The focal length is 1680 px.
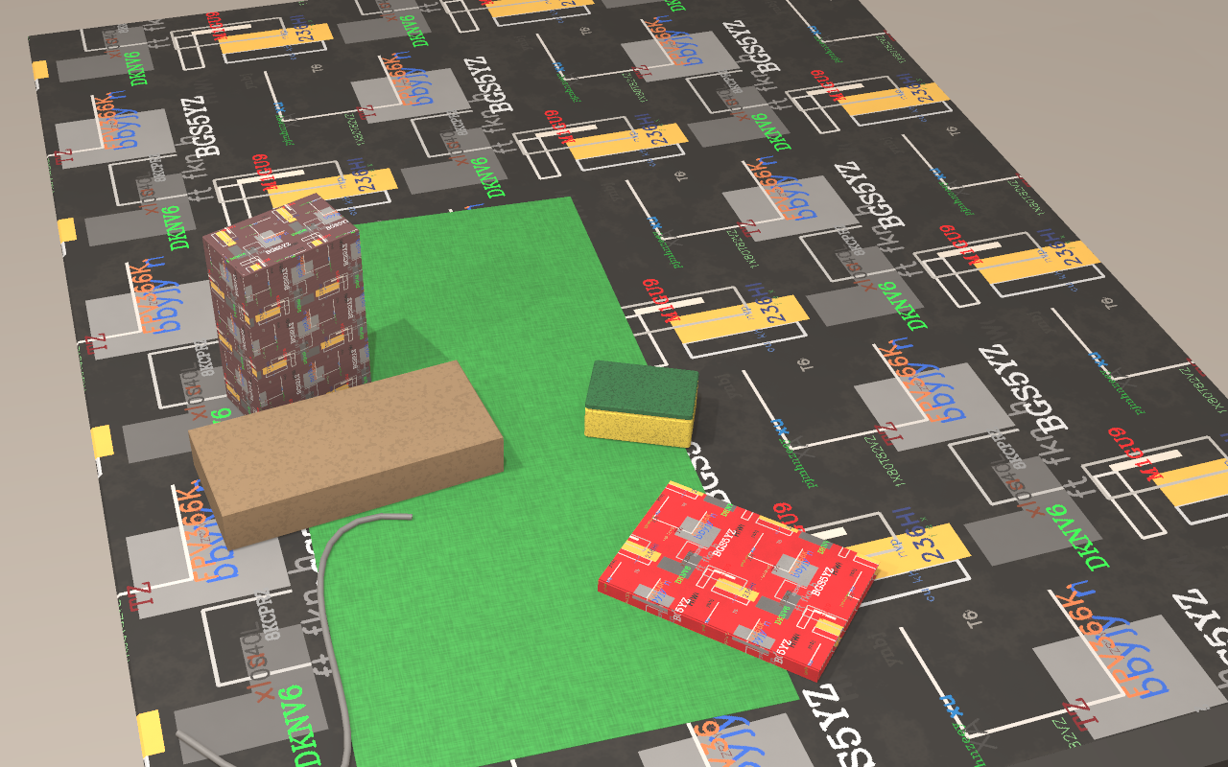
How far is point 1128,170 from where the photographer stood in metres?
2.93

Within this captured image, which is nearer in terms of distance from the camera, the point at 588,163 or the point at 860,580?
the point at 860,580

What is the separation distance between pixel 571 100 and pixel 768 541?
2.159ft

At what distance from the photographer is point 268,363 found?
4.225 ft

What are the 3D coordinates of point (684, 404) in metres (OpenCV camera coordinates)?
(0.056, 0.016, 1.323)

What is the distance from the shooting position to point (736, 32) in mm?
1855

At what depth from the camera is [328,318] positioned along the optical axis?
4.276 ft

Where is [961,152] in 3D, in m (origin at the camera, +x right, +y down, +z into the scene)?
(0.349, -0.232, 1.683)

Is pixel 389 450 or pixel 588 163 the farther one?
pixel 588 163

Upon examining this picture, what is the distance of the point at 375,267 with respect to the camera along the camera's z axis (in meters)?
1.51

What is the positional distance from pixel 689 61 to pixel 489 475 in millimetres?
673

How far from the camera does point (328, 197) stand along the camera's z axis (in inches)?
62.50

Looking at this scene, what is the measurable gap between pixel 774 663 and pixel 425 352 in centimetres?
42.9

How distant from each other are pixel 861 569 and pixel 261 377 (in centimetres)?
47.8

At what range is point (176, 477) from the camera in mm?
1294

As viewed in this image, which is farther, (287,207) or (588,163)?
(588,163)

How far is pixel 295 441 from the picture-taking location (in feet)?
4.18
